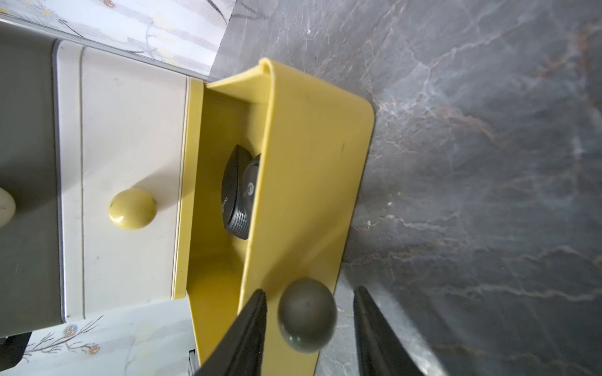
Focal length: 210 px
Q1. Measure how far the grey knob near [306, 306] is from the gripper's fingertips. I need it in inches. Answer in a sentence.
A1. The distance separating the grey knob near [306, 306] from the fingertips is 0.3 in.

